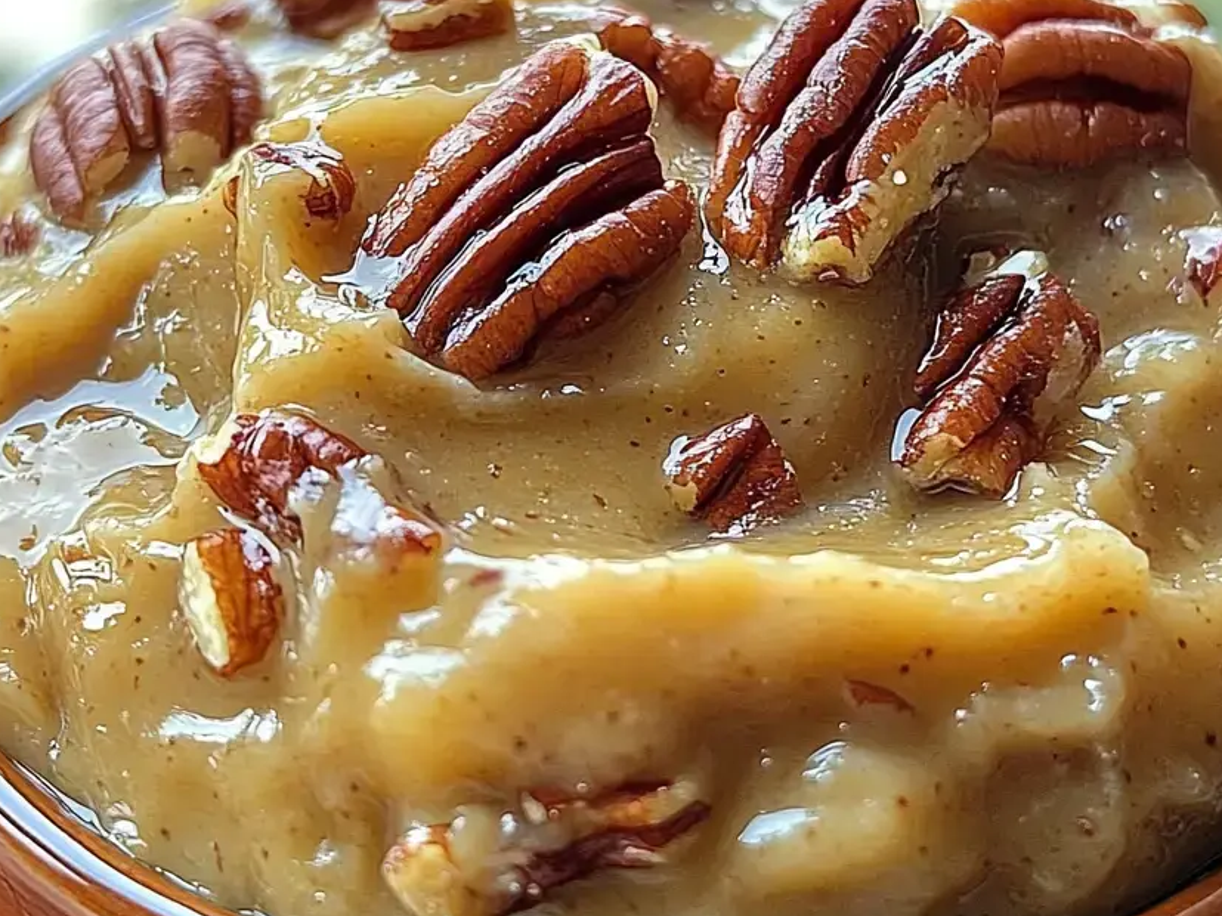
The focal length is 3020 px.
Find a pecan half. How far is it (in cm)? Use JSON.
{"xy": [531, 214], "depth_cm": 18.7}
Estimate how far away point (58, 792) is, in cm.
18.0
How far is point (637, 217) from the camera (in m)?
0.19
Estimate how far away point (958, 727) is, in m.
0.17
